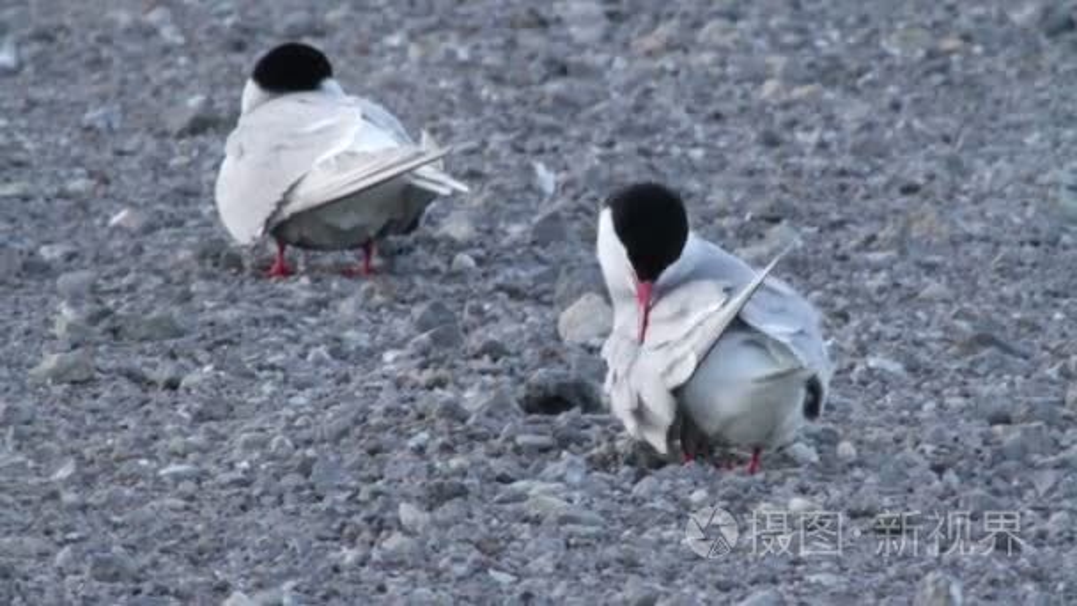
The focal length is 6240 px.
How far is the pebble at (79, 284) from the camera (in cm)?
1735.9
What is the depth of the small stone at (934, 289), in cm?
1704.7
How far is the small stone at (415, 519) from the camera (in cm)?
1280.5
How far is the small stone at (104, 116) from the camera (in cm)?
2167.2
